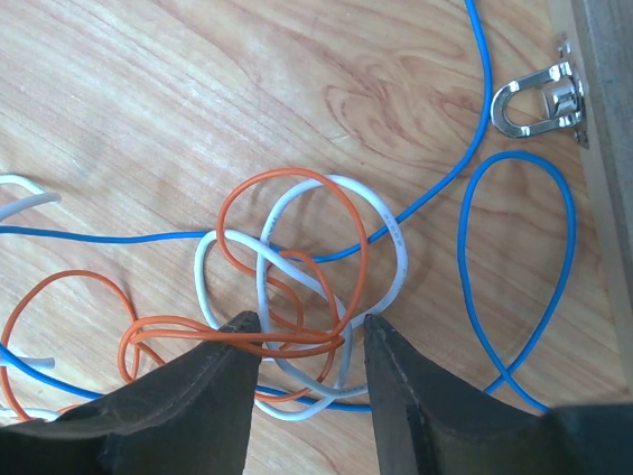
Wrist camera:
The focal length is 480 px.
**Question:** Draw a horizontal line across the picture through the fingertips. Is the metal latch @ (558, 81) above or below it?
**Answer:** In the picture, the metal latch @ (558, 81) is above the fingertips.

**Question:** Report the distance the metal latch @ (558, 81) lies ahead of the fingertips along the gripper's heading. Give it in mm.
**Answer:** That'd be 20 millimeters.

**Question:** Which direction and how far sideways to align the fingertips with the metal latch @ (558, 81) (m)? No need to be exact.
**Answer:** 0.06 meters to the right, roughly.

